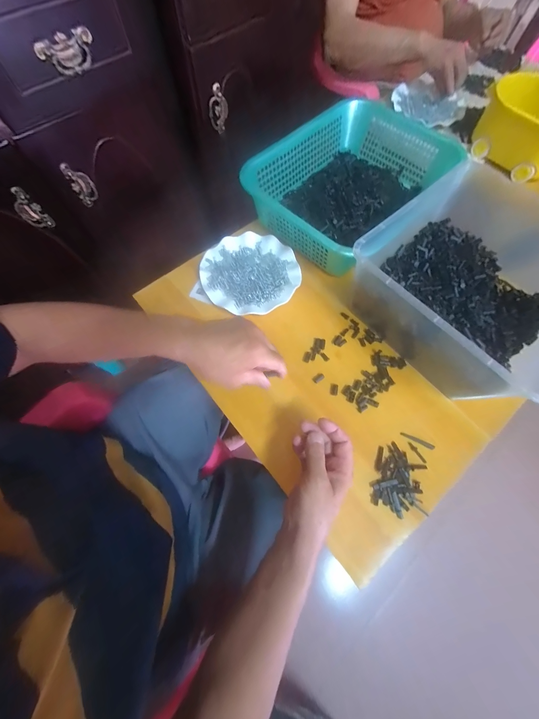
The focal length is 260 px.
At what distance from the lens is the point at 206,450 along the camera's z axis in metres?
0.514

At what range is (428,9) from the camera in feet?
2.374

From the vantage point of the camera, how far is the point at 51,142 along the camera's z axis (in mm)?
480

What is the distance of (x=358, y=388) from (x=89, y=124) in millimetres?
696

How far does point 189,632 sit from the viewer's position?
1.233 feet

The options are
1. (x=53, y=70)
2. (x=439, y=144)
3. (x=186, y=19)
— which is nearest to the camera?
(x=53, y=70)

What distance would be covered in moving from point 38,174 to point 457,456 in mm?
888

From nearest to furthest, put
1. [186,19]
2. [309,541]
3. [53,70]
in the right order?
1. [309,541]
2. [53,70]
3. [186,19]

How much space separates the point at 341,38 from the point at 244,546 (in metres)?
1.156

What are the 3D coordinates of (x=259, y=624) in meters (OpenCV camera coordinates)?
(-0.011, 0.275, 0.271)

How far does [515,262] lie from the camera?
1017 mm

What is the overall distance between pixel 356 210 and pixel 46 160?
61.2 cm

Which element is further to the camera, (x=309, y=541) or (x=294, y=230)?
(x=294, y=230)

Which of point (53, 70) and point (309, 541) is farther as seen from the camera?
point (53, 70)

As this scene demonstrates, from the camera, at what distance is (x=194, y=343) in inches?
11.72

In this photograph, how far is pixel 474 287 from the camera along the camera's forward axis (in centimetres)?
47.6

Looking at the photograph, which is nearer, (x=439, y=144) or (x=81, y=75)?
(x=81, y=75)

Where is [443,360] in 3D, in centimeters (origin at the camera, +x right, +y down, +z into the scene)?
(27.5, 0.1, 41.3)

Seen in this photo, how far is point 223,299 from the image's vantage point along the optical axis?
48.2 centimetres

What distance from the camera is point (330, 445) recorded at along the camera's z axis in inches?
13.63

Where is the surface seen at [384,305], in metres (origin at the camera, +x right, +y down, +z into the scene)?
(0.200, -0.094, 0.452)

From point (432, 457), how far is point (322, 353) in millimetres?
231

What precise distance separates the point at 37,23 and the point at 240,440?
91.0 centimetres
